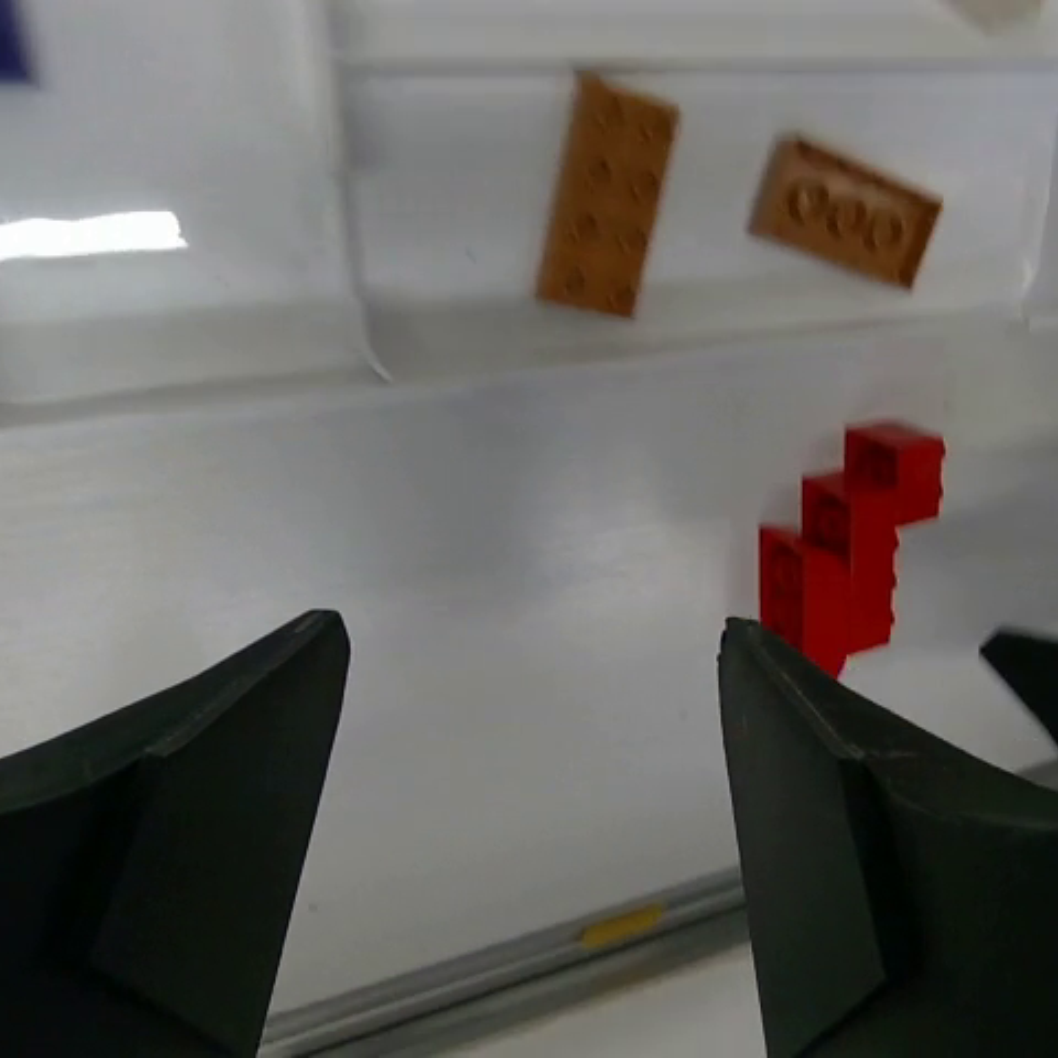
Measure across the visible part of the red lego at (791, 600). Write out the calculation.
True size ≈ 3.4 cm
Endpoints: (761, 600), (849, 600)
Size in pixels = 849 - 761 = 88 px
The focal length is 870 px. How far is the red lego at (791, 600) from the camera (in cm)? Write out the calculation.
Depth = focal length × true size / size in pixels = 870 × 3.4 / 88 = 33.6 cm
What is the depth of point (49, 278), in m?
0.227
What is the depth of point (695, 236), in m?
0.280
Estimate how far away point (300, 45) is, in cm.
22.7
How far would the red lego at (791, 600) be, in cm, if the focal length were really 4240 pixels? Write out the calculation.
Depth = focal length × true size / size in pixels = 4240 × 3.4 / 88 = 163.8 cm
